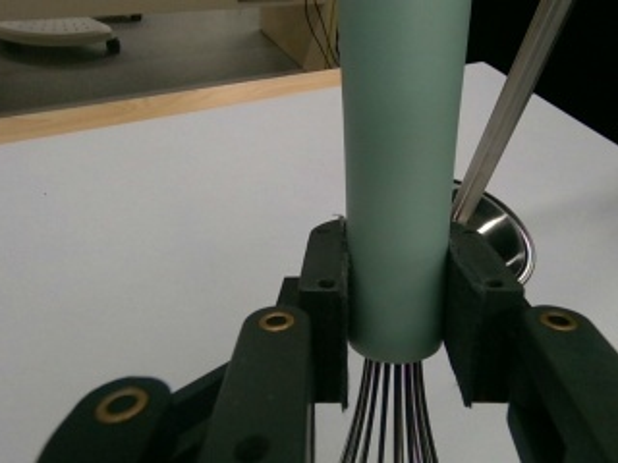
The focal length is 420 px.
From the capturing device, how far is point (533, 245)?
1.155 feet

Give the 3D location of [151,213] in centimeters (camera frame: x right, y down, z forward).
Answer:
(-12.3, -1.4, 34.4)

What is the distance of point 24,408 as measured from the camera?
23.8 centimetres

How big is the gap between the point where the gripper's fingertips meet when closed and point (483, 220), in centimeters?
28.5

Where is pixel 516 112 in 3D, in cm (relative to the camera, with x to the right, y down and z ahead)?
(14.0, -8.0, 27.0)

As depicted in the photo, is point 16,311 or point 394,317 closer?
point 394,317

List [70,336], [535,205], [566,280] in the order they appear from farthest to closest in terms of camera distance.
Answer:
1. [535,205]
2. [566,280]
3. [70,336]

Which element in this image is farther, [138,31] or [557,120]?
[138,31]

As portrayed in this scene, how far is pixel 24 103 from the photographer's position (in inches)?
58.14

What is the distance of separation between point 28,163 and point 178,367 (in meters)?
0.24

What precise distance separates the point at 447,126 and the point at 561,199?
0.40 meters

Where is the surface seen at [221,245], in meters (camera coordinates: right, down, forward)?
(-0.066, 0.011, 0.327)

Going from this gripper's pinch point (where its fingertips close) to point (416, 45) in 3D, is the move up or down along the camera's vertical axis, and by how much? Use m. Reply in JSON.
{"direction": "up", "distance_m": 0.039}

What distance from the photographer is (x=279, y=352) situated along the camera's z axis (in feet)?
0.21

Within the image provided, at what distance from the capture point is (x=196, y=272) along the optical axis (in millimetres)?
308

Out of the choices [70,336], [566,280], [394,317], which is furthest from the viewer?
[566,280]

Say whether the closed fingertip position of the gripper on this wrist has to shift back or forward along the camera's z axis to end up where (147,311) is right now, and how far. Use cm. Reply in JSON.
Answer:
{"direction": "forward", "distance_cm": 17.2}

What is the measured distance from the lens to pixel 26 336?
266 mm

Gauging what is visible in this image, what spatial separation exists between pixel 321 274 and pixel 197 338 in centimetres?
21.4

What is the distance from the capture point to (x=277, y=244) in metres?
0.33

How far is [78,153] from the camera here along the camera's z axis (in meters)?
0.39

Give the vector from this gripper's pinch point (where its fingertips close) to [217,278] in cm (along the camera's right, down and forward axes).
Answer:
(-8.5, 2.6, 19.4)

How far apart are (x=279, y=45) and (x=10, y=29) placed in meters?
1.01

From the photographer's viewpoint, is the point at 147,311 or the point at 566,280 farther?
the point at 566,280

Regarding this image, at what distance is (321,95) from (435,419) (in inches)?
14.94

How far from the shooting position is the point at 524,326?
0.07 meters
